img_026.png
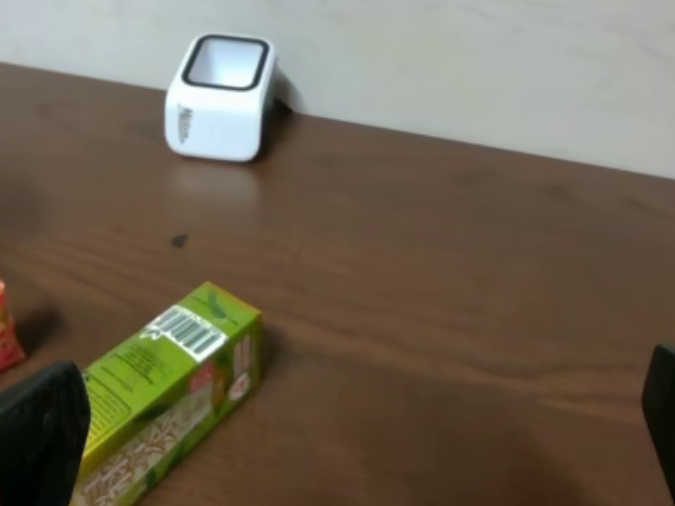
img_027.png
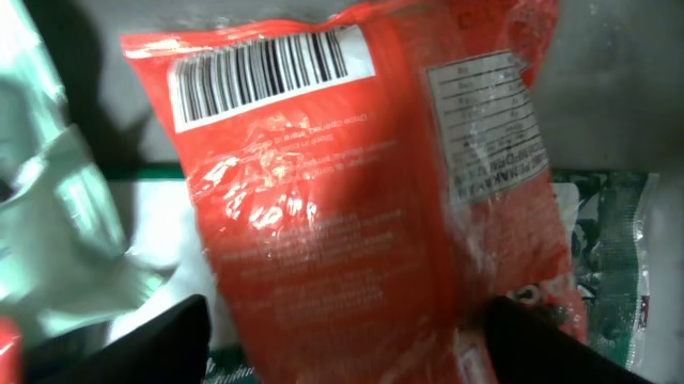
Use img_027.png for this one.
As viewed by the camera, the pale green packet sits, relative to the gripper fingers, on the left.
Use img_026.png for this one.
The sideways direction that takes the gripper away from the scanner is right.
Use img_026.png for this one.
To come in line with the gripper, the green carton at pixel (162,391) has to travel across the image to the right.
